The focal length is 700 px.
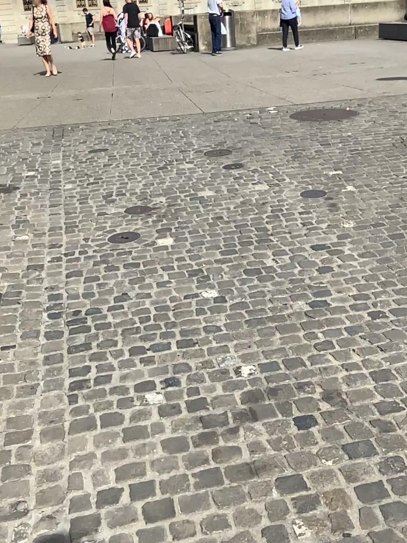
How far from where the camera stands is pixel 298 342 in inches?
118

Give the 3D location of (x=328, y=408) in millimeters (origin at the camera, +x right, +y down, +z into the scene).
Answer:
(457, 502, 2523)

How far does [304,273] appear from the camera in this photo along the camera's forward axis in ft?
12.0

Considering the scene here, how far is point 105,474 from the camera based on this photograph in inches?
90.3

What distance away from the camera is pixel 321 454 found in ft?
7.50

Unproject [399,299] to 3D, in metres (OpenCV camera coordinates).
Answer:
(0.93, 0.13, 3.27)

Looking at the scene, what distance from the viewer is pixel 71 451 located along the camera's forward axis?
242 cm

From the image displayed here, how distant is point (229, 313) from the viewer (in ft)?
10.8

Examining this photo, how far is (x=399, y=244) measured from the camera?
3.90m

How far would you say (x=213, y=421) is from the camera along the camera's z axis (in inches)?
98.8

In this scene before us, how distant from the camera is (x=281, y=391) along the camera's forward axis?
265 cm

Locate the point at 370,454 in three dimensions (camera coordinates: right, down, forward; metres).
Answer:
(0.55, 0.60, 2.26)
